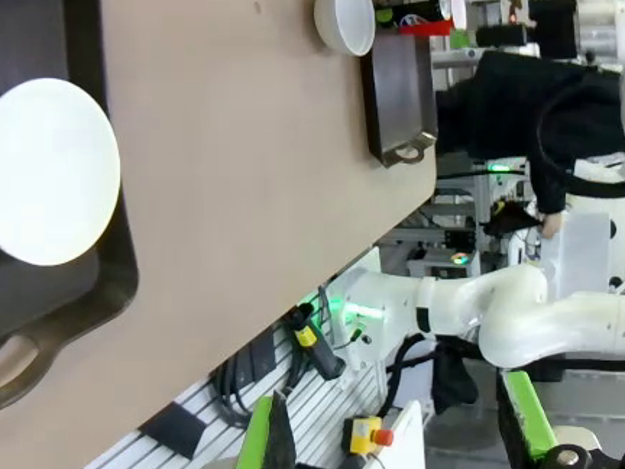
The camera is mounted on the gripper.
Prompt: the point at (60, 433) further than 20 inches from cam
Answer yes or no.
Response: No.

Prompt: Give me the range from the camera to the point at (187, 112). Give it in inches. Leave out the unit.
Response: 18.4

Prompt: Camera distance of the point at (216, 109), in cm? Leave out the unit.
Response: 50.3

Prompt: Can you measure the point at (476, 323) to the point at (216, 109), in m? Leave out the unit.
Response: 0.660

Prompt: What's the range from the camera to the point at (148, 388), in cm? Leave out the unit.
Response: 44.1

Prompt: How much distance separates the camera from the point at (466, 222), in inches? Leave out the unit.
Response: 115.5

